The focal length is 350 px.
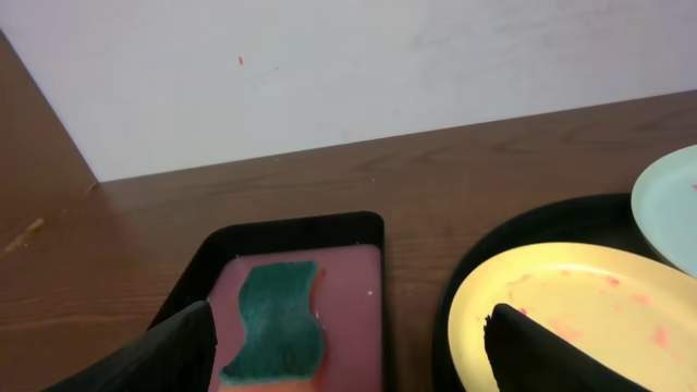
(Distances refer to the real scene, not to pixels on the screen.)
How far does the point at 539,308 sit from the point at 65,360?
410 mm

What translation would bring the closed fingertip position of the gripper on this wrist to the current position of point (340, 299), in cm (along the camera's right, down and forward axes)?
(-0.9, 5.8, 22.0)

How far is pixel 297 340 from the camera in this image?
254mm

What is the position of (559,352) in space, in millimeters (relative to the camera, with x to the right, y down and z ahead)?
(40, 30, 67)

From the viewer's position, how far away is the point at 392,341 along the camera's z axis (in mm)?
274

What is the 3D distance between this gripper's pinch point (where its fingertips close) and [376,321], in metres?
0.20

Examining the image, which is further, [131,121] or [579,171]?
[131,121]

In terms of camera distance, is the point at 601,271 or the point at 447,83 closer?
the point at 601,271

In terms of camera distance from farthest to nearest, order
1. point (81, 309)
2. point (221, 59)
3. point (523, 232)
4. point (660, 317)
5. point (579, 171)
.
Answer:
point (221, 59), point (579, 171), point (81, 309), point (523, 232), point (660, 317)

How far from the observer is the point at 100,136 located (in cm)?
62.2

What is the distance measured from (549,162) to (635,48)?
0.26 m

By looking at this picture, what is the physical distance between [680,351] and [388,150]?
1.344ft

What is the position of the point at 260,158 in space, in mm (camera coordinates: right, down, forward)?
(-162, -68, 632)

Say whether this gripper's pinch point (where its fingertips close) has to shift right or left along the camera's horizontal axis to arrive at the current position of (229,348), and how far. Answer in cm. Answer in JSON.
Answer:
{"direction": "left", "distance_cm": 10.1}

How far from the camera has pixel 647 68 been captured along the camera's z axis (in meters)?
0.54

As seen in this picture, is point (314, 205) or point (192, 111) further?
point (192, 111)

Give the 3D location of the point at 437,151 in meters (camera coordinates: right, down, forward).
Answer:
(0.128, -0.067, 0.530)

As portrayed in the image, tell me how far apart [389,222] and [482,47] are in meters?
0.32

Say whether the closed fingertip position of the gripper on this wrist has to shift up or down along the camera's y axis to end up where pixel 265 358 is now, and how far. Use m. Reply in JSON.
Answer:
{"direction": "down", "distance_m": 0.079}

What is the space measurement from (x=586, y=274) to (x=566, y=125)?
0.32 meters

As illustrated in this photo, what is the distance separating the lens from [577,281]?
283 millimetres

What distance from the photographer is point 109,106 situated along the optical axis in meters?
0.59

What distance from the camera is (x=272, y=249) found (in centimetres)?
38.6

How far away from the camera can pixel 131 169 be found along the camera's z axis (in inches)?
25.81

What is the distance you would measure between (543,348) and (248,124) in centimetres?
59.3

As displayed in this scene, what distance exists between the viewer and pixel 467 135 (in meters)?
0.56

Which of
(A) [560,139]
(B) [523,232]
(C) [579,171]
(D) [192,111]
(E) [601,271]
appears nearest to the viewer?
(E) [601,271]
